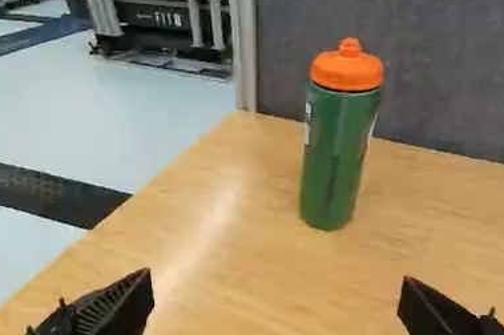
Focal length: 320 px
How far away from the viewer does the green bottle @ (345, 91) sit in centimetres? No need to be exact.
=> about 30 centimetres
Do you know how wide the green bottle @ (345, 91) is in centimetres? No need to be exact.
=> about 7 centimetres
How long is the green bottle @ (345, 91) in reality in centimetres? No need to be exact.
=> about 22 centimetres
